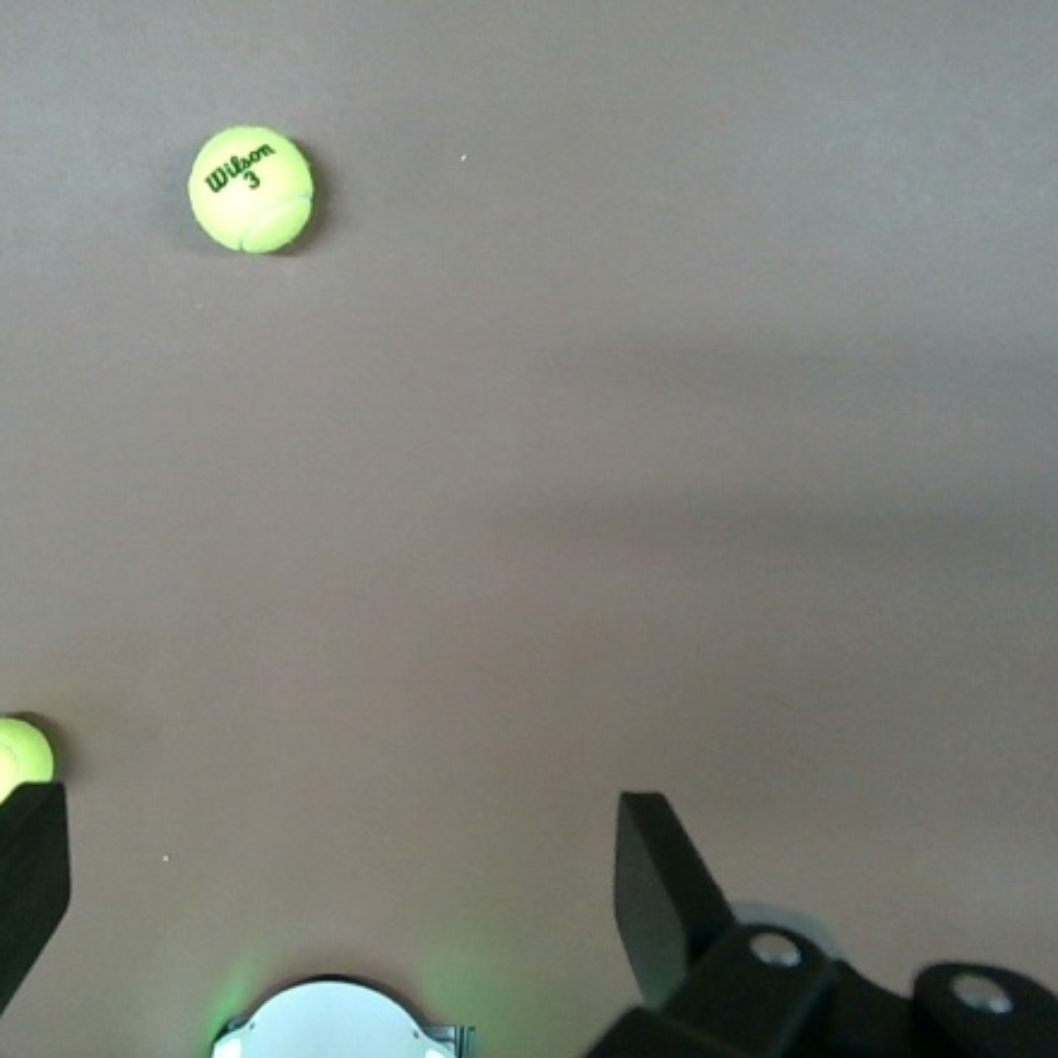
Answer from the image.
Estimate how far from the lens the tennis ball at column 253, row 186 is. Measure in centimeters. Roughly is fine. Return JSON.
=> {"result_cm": 50}
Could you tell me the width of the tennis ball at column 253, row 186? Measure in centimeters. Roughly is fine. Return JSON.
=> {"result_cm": 7}
